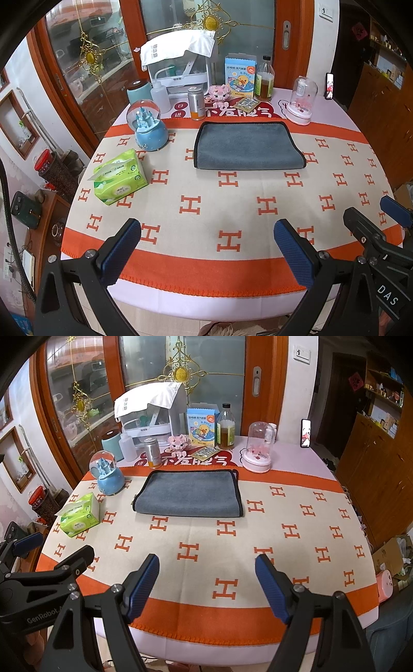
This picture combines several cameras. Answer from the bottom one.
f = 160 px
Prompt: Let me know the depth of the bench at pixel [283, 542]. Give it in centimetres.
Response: 35.8 centimetres

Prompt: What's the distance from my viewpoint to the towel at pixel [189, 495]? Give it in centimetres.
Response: 44.9 centimetres

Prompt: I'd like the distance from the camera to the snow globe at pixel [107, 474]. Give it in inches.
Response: 17.1 inches

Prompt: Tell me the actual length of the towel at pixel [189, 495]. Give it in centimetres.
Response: 30.6 centimetres

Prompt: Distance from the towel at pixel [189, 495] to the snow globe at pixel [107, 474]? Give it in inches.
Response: 11.4 inches

